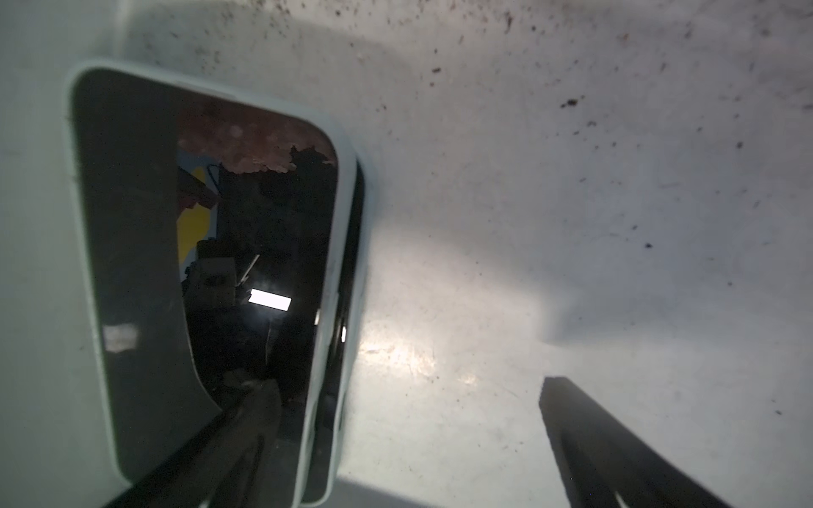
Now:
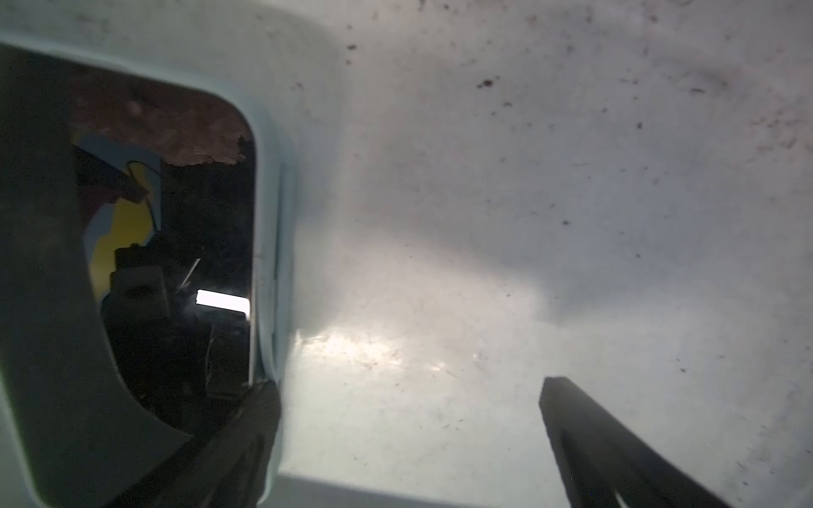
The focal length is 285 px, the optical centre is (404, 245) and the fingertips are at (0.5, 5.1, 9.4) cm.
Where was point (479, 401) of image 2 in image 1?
[541, 424]
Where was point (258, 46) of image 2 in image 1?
[349, 71]
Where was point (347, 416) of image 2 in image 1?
[406, 427]
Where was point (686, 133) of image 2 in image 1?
[796, 153]
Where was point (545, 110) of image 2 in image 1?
[633, 129]
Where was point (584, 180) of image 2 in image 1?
[672, 202]
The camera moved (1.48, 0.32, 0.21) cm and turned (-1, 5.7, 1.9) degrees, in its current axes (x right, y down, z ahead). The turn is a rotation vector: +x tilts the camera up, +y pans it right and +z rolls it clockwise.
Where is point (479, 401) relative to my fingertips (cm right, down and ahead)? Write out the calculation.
In image 1: (541, 424)
Lens distortion: small
With the camera's turn undone = (541, 424) rotated by (1, -5.7, -1.9) degrees = (512, 406)
Parallax in x = 512 - 479 = 33 px
Pixels from centre = 512 - 404 = 108 px
Depth = (focal length * move right - pixels from centre * move ahead) / parallax = (285 * 1.48 - 108 * 0.21) / 33 = (421.8 - 22.68) / 33 = 399.12 / 33 = 12.1 cm
Right of the camera: about 3.2 cm
Down from the camera: about 6.2 cm
Offset = (right, down, depth) - fingertips = (3.2, 6.2, 12.1) - (0.5, 5.1, 9.4) = (2.7, 1.1, 2.7) cm
Would closing now pinch that exact spot? no
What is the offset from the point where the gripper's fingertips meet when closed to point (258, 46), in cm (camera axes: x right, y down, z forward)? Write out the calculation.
In image 1: (349, 71)
Lens distortion: small
With the camera's turn undone = (349, 71) rotated by (1, -5.7, -1.9) degrees = (312, 62)
Parallax in x = 312 - 258 = 54 px
Pixels from centre = 312 - 404 = -92 px
Depth = (focal length * move right - pixels from centre * move ahead) / parallax = (285 * 1.48 - (-92) * 0.21) / 54 = (421.8 - (-19.32)) / 54 = 441.12 / 54 = 8.2 cm
Right of the camera: about -4.2 cm
Down from the camera: about -5.3 cm
Offset = (right, down, depth) - fingertips = (-4.2, -5.3, 8.2) - (0.5, 5.1, 9.4) = (-4.7, -10.4, -1.2) cm
Would closing now pinch that exact spot? no
